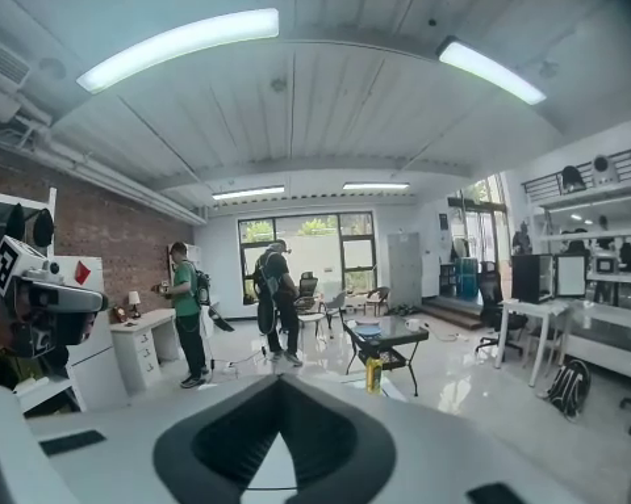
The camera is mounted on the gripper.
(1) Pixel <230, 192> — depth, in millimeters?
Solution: Roughly 2889 mm.
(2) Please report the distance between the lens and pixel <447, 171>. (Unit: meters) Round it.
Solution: 3.26 m.
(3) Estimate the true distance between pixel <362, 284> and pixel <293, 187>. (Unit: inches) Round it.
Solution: 114 in or so.
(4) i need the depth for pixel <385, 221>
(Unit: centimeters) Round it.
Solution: It's roughly 500 cm from the lens.
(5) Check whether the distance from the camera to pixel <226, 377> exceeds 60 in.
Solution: yes
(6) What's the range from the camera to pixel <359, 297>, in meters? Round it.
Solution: Approximately 4.67 m.
